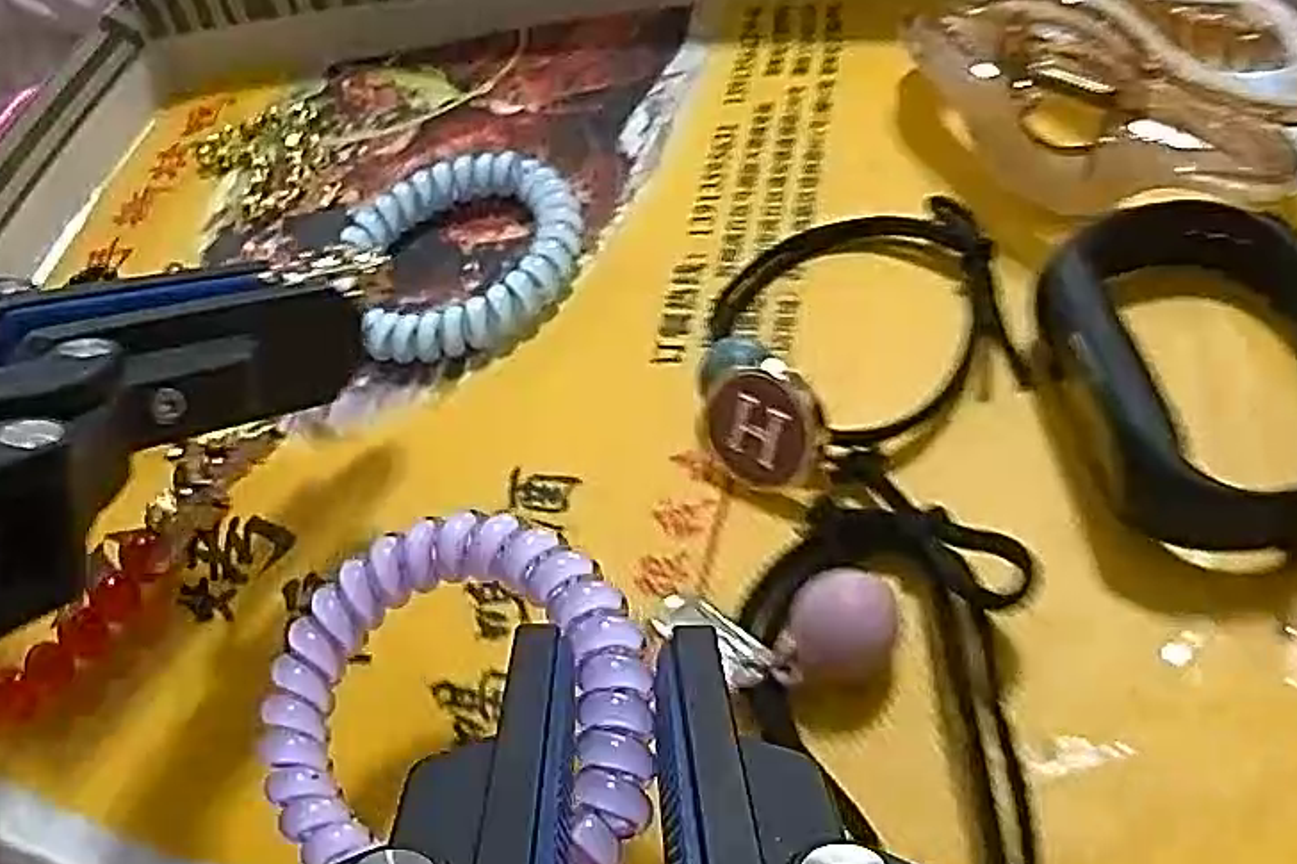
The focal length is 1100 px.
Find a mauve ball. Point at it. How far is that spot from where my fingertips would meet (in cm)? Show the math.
Where the fingertips would meet: pixel (611, 689), depth: about 12.9 cm
Mauve ball: pixel (843, 619), depth: about 14.0 cm
Ahead = object depth - fingertip depth = 14.0 - 12.9 = 1.1 cm
Right of the fingertips: about 3.1 cm
Down from the fingertips: about -0.6 cm
Straight-line distance = sqrt(ahead^2 + right^2 + down^2) = sqrt(1.1^2 + 3.1^2 + (-0.6)^2) = 3.3 cm
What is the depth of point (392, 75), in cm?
28.2
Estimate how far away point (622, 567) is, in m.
0.169
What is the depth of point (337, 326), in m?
0.162
